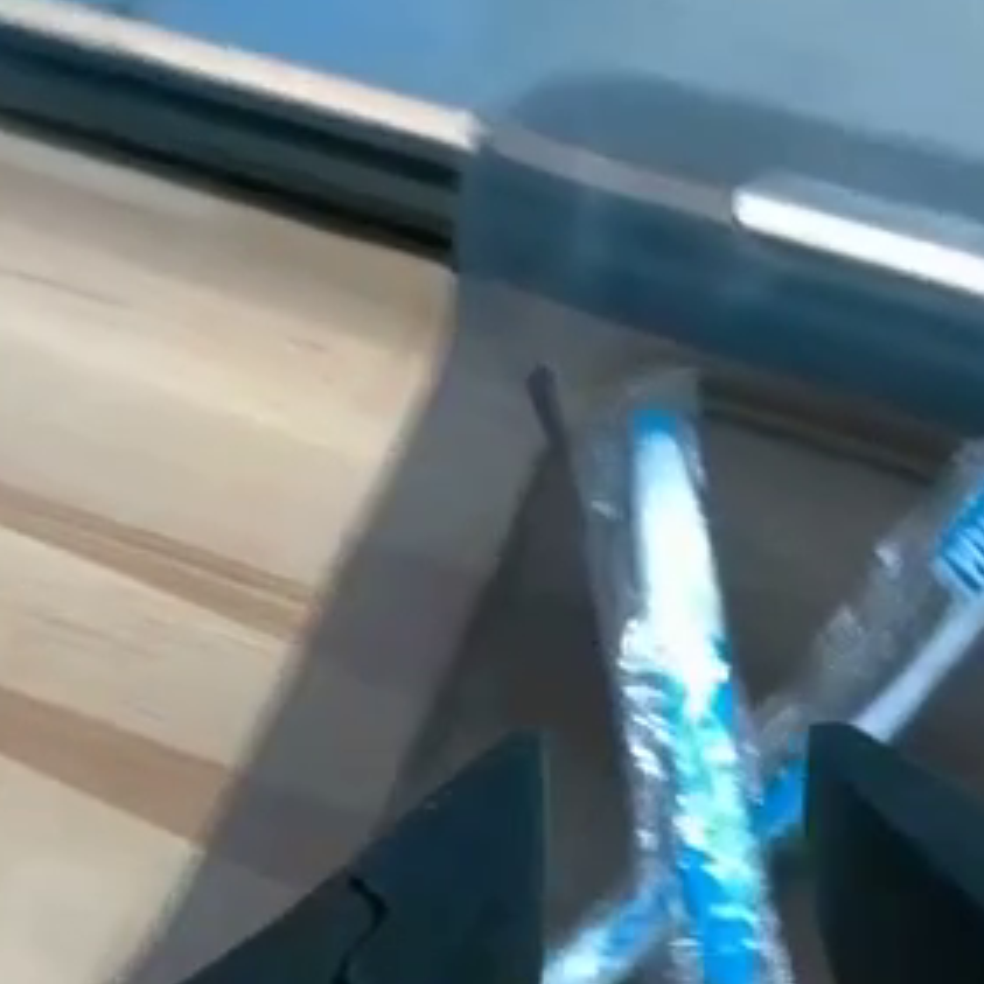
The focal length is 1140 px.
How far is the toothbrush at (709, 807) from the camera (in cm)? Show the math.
Physical span ≈ 1.5 cm
Opposite edges: (659, 815), (749, 801)
Apparent span = sqrt((749 - 659)^2 + (815 - 801)^2) = 91 px
Distance from the camera = focal length * physical span / apparent span = 1140 * 1.5 / 91 = 18.8 cm
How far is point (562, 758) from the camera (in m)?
0.22
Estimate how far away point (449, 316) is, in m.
0.26
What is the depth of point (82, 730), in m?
0.23
